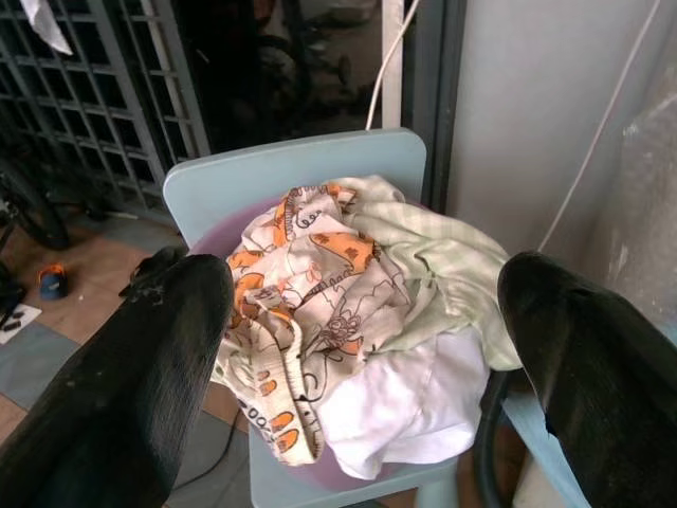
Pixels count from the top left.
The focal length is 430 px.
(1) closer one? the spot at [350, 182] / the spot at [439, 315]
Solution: the spot at [439, 315]
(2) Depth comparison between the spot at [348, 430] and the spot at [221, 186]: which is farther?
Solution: the spot at [221, 186]
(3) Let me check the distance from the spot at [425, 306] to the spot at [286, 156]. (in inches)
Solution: 12.0 inches
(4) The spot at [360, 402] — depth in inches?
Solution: 13.5 inches
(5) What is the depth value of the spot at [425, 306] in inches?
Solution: 15.7 inches
